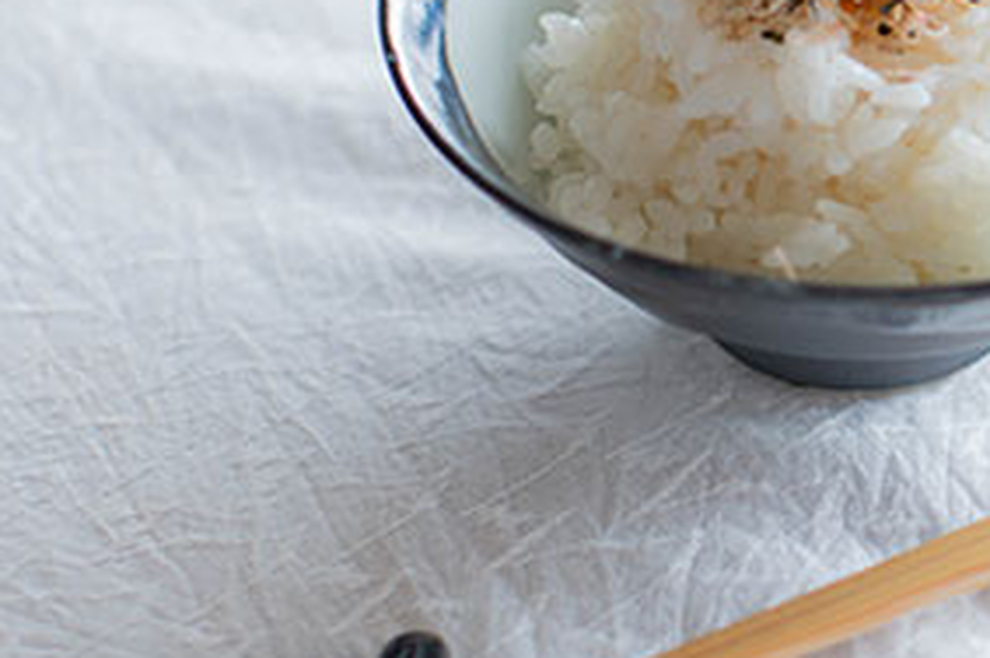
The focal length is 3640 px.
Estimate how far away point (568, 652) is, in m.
0.41
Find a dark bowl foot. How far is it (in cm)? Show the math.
Location: (855, 365)
Opposite edges: (715, 341), (988, 355)
Span in pixels = √((988 − 715)² + (355 − 341)²) = 273 px
Real span ≈ 3.2 cm
Distance from the camera = focal length × real span ÷ span in pixels = 3640 × 3.2 ÷ 273 = 42.7 cm
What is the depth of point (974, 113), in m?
0.41
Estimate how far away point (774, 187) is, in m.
0.41
